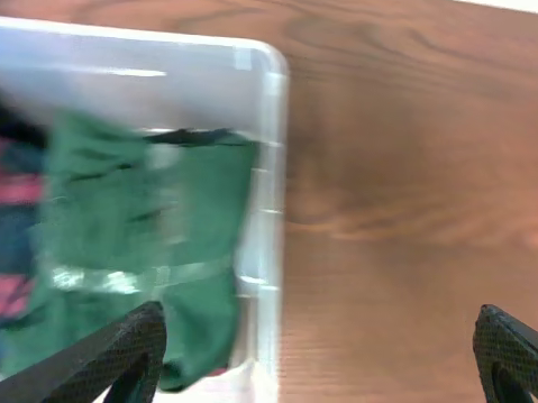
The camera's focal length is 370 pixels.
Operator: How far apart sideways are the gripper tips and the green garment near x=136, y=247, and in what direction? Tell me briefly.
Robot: From here, 11.0 cm left.
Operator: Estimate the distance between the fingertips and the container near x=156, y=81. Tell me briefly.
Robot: Looks like 29.8 cm.
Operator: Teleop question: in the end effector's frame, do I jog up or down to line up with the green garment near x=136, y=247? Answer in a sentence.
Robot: It's down.
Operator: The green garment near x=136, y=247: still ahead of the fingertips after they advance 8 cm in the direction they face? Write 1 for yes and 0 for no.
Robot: 1
